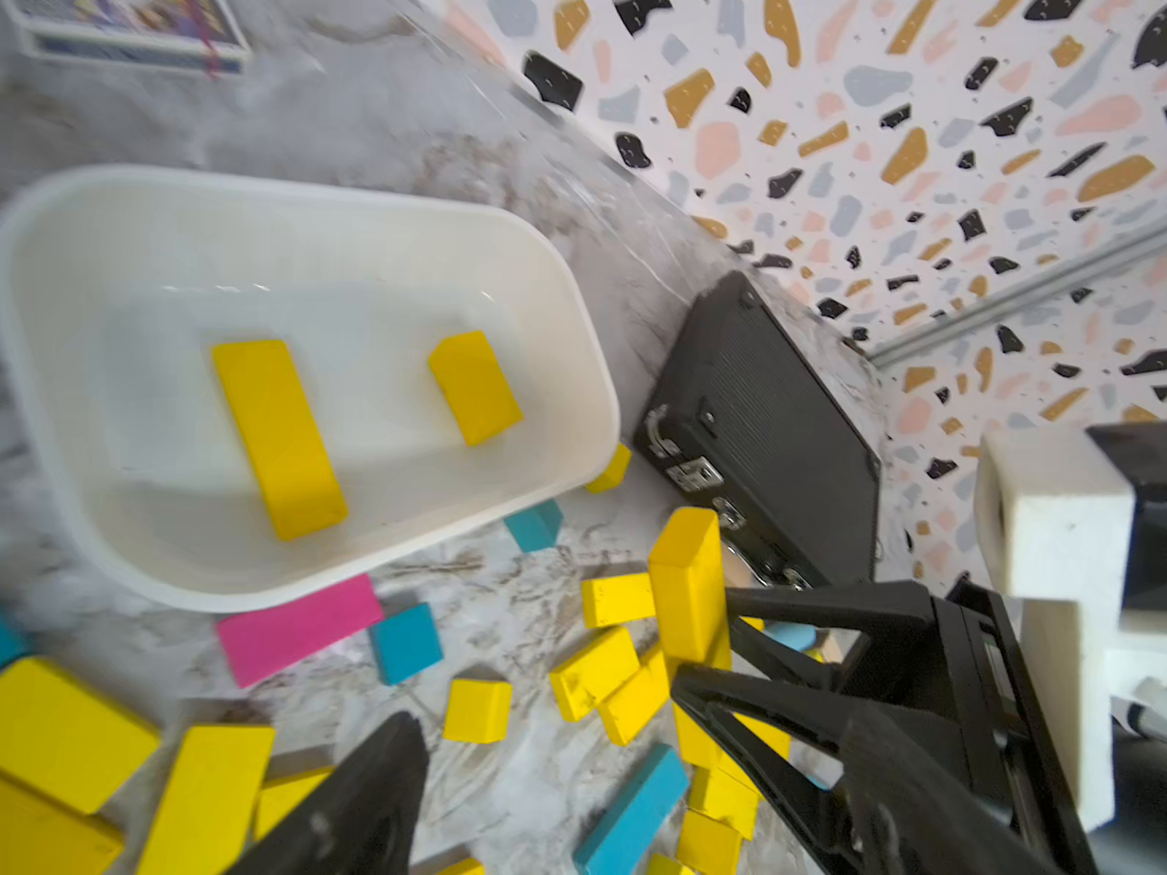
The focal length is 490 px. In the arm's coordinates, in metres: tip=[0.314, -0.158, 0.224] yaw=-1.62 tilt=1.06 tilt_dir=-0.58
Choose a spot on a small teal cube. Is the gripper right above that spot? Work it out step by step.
Small teal cube: pixel (402, 636)
Spot straight below the gripper: (347, 696)
Error right in the image ≈ 0.017 m
Error up in the image ≈ 0.026 m
Image right, in the arm's axes = (cos(yaw), sin(yaw)) = (cos(-1.62), sin(-1.62)) = (-0.049, -0.999)
Image up, in the arm's axes = (-sin(yaw), cos(yaw)) = (0.999, -0.049)
Move = error right * image right + error up * image up = 0.017 * (-0.049, -0.999) + 0.026 * (0.999, -0.049) = (0.025, -0.018) m
New position = tip + move = (0.314, -0.158) + (0.025, -0.018) = (0.339, -0.176) m
Distance to move = sqrt(0.025^2 + (-0.018)^2) = 0.031 m
Lined up (within 0.02 m)? 0.031 >= 0.02, so no
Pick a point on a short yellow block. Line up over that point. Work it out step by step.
Short yellow block: pixel (465, 369)
Spot straight below the gripper: (347, 696)
Error right in the image ≈ 0.022 m
Error up in the image ≈ 0.164 m
Image right, in the arm's axes = (cos(yaw), sin(yaw)) = (cos(-1.62), sin(-1.62)) = (-0.049, -0.999)
Image up, in the arm's axes = (-sin(yaw), cos(yaw)) = (0.999, -0.049)
Move = error right * image right + error up * image up = 0.022 * (-0.049, -0.999) + 0.164 * (0.999, -0.049) = (0.163, -0.030) m
New position = tip + move = (0.314, -0.158) + (0.163, -0.030) = (0.477, -0.188) m
Distance to move = sqrt(0.163^2 + (-0.030)^2) = 0.166 m
Already lined up (within 0.02 m)? 0.166 >= 0.02, so no
